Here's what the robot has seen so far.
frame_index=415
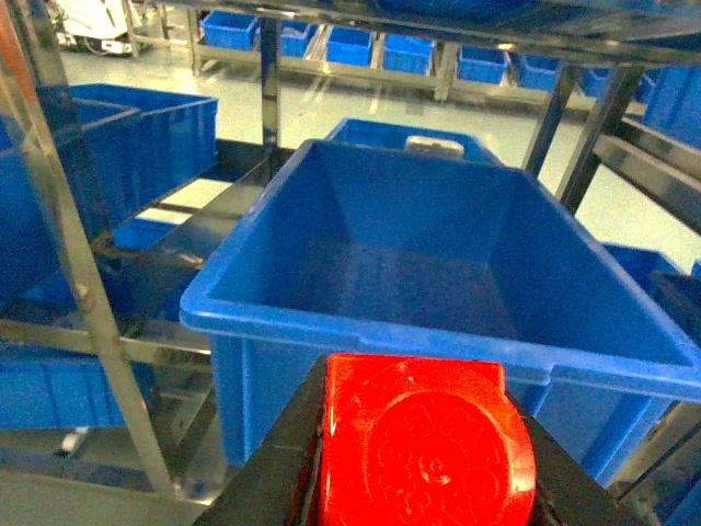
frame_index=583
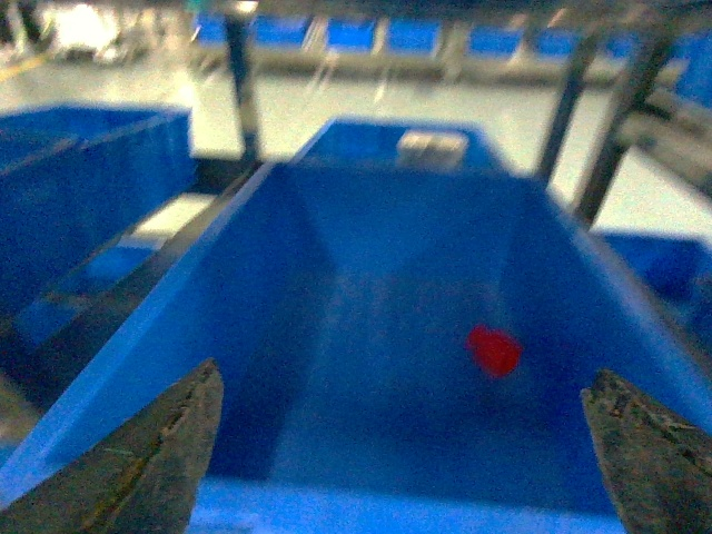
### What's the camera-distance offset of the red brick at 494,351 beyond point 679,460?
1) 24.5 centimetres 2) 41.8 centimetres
2

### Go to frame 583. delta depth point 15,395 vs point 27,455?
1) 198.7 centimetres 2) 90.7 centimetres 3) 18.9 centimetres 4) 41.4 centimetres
3

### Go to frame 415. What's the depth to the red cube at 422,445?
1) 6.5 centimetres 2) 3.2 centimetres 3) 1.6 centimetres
1

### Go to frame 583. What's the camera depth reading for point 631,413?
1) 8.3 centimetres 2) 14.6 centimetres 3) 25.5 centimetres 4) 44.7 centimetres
1

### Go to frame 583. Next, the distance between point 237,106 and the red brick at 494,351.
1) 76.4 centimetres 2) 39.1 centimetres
1

